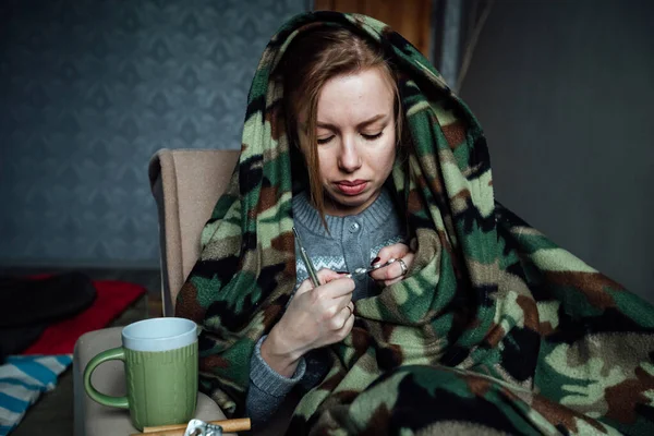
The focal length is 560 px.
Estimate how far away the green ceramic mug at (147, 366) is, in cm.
64.7
